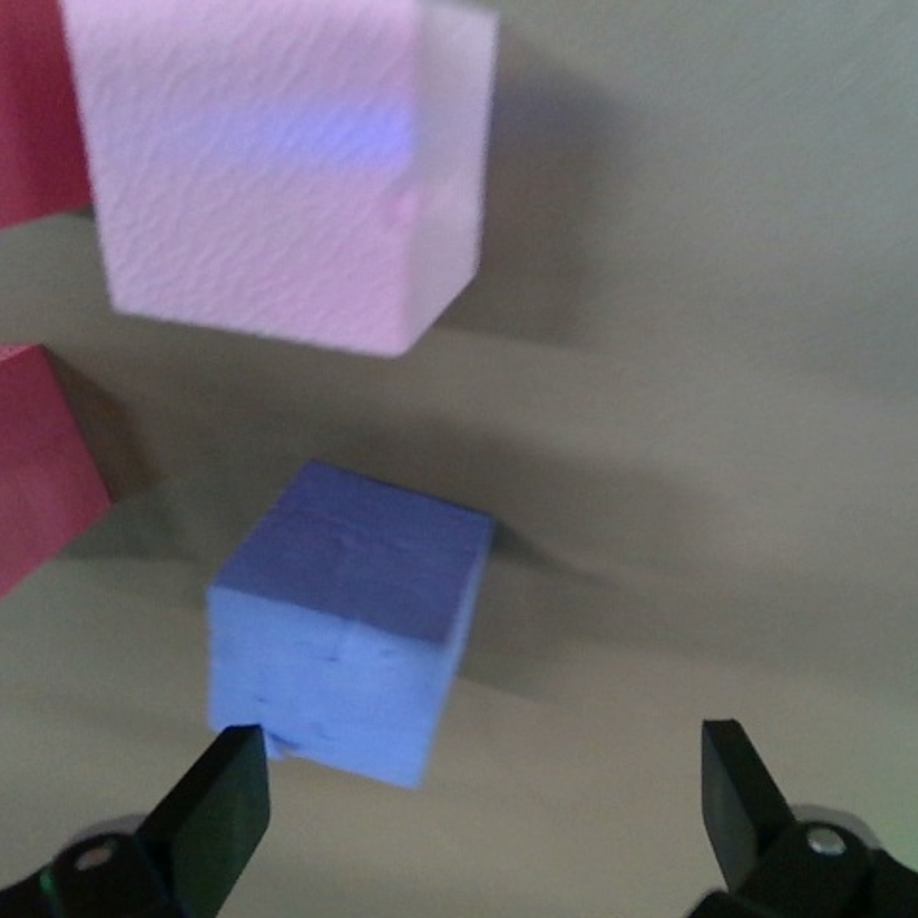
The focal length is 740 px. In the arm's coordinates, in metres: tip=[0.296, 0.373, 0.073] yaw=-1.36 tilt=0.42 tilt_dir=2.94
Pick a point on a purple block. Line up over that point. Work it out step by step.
Purple block: pixel (341, 611)
Where the gripper would land: (539, 536)
Gap right in the picture ≈ -0.039 m
Gap up in the picture ≈ 0.013 m (measured in the arm's xy plane; from this camera angle, the point appears below the landing spot)
Picture right, in the arm's axes = (cos(yaw), sin(yaw)) = (cos(-1.36), sin(-1.36)) = (0.209, -0.978)
Picture up, in the arm's axes = (-sin(yaw), cos(yaw)) = (0.978, 0.209)
Move = gap right × picture right + gap up × picture up = -0.039 × (0.209, -0.978) + 0.013 × (0.978, 0.209) = (0.005, 0.041) m
Goal = tip + move = (0.296, 0.373) + (0.005, 0.041) = (0.301, 0.414) m
Length of the move = √(0.005² + 0.041²) = 0.041 m
Lined up to begin with (within 0.02 m)? 0.041 ≥ 0.02, so no
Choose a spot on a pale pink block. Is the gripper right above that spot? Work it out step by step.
Pale pink block: pixel (289, 148)
Where the gripper would land: (539, 536)
Gap right in the picture ≈ -0.032 m
Gap up in the picture ≈ 0.118 m
Picture right, in the arm's axes = (cos(yaw), sin(yaw)) = (cos(-1.36), sin(-1.36)) = (0.209, -0.978)
Picture up, in the arm's axes = (-sin(yaw), cos(yaw)) = (0.978, 0.209)
Move = gap right × picture right + gap up × picture up = -0.032 × (0.209, -0.978) + 0.118 × (0.978, 0.209) = (0.109, 0.056) m
Goal = tip + move = (0.296, 0.373) + (0.109, 0.056) = (0.405, 0.429) m
Length of the move = √(0.109² + 0.056²) = 0.123 m
Lined up (within 0.02 m)? 0.123 ≥ 0.02, so no
